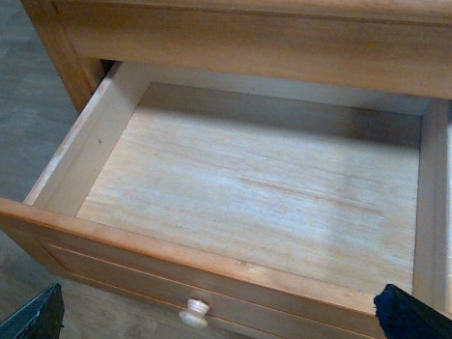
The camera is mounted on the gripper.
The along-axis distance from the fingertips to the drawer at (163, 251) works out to 137 mm.
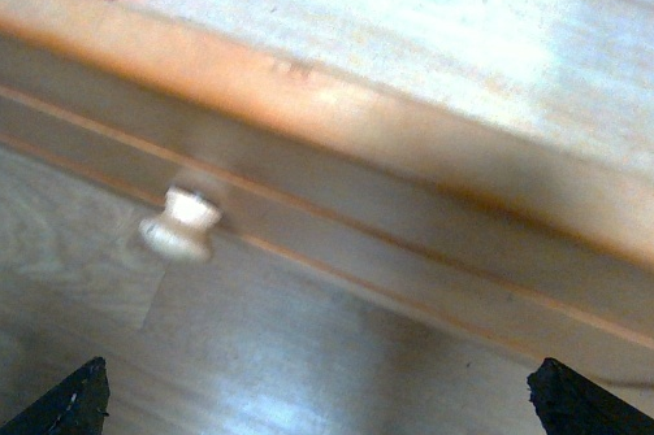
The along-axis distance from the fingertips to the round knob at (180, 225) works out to 66 mm.
